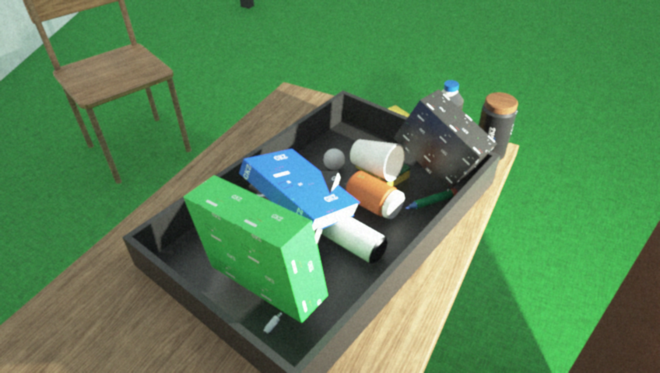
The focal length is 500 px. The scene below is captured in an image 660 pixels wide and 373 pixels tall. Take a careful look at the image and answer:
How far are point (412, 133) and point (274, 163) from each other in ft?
0.900

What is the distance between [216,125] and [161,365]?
2164 mm

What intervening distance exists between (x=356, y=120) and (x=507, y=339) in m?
1.069

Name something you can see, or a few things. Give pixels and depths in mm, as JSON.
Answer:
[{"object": "plug", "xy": [272, 323], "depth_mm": 789}, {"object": "ball", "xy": [334, 159], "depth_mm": 1049}, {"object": "marker", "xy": [433, 199], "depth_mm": 985}, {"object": "jar", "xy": [499, 120], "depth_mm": 1014}]

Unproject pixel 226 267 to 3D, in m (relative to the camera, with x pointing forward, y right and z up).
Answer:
(0.796, -0.164, -0.129)

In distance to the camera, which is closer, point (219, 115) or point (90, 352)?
point (90, 352)

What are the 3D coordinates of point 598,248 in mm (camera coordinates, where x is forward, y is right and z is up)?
(2074, 1111, -256)

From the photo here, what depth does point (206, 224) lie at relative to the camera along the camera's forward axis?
749 mm

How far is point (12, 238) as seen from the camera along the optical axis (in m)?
2.189

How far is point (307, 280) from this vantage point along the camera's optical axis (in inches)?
27.65

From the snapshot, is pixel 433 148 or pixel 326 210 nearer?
pixel 326 210

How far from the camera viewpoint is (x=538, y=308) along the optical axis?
6.120 ft

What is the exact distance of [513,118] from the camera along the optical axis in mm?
1020

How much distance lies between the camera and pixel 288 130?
1.069 meters

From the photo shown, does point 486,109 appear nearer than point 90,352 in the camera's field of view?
No

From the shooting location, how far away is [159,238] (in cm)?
90.5

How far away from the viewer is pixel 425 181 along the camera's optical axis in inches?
41.21

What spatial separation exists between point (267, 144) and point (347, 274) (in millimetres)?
331
